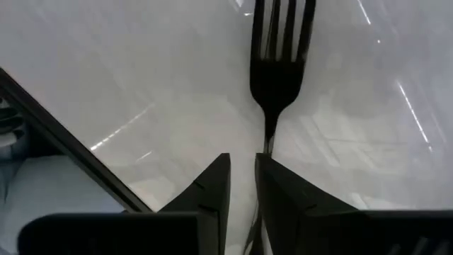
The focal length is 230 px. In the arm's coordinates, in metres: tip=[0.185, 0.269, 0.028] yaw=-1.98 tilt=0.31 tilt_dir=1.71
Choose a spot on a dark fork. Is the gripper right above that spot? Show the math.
Dark fork: pixel (279, 60)
Spot straight below the gripper: (256, 136)
Error right in the picture ≈ 0.009 m
Error up in the picture ≈ 0.044 m
Picture right, in the arm's axes = (cos(yaw), sin(yaw)) = (cos(-1.98), sin(-1.98)) = (-0.398, -0.917)
Picture up, in the arm's axes = (-sin(yaw), cos(yaw)) = (0.917, -0.398)
Move = error right × picture right + error up × picture up = 0.009 × (-0.398, -0.917) + 0.044 × (0.917, -0.398) = (0.037, -0.026) m
Target = tip + move = (0.185, 0.269) + (0.037, -0.026) = (0.222, 0.243) m
Distance to move = √(0.037² + (-0.026)²) = 0.045 m
Lined up (within 0.02 m)? 0.045 ≥ 0.02, so no
